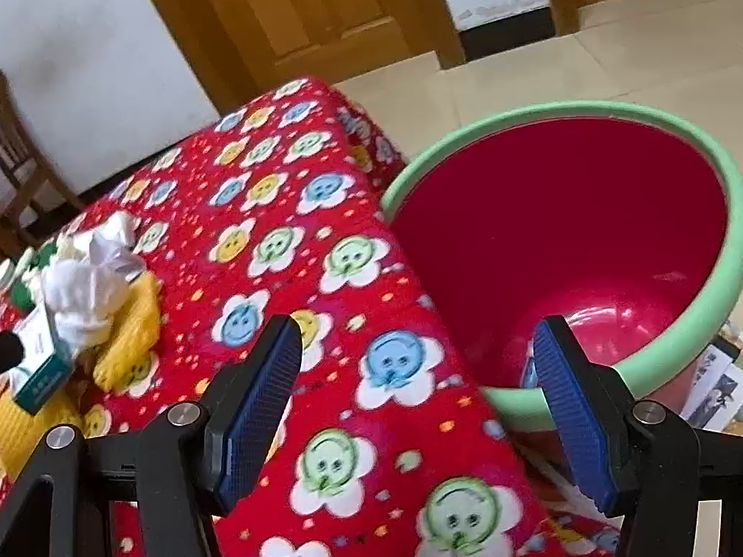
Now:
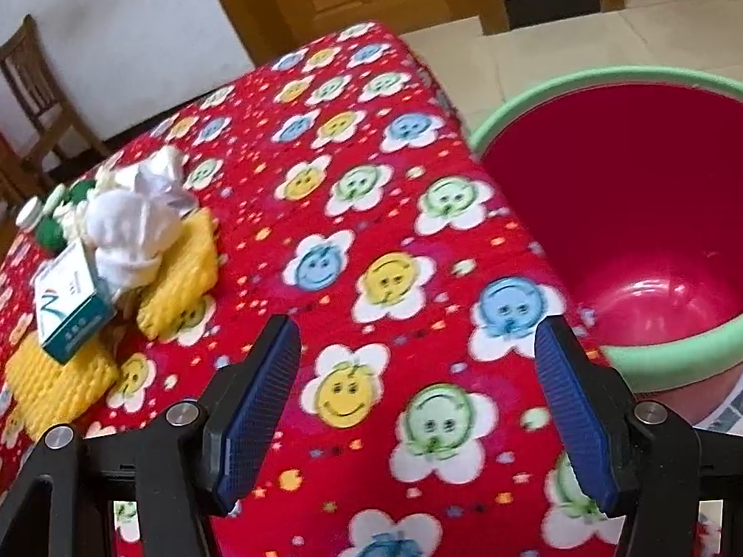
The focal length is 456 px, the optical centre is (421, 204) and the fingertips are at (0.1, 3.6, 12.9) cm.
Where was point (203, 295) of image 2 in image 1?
[147, 352]
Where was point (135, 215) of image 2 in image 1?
[85, 283]
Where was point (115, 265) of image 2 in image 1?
[72, 328]
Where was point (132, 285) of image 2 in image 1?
[88, 344]
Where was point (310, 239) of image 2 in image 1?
[234, 299]
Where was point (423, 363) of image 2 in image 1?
[319, 410]
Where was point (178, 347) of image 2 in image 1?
[129, 398]
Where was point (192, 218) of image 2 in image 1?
[139, 281]
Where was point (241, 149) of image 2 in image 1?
[183, 213]
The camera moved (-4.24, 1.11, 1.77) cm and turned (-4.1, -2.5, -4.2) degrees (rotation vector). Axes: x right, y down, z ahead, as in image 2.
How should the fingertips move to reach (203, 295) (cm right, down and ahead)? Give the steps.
In image 1: (147, 352)
Lens distortion: too large to triangulate
Depth ≈ 23.4 cm
Right of the camera ≈ -12.4 cm
Down from the camera ≈ 5.1 cm
Offset = (right, down, depth) - fingertips = (-12.4, 5.1, 23.4) - (0.1, 3.6, 12.9) = (-12.5, 1.5, 10.5) cm
Between the fingers? no
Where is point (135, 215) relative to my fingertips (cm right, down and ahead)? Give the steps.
In image 1: (85, 283)
Lens distortion: too large to triangulate
Depth ≈ 21.8 cm
Right of the camera ≈ -16.0 cm
Down from the camera ≈ 0.6 cm
Offset = (right, down, depth) - fingertips = (-16.0, 0.6, 21.8) - (0.1, 3.6, 12.9) = (-16.1, -3.0, 8.9) cm
Between the fingers? no
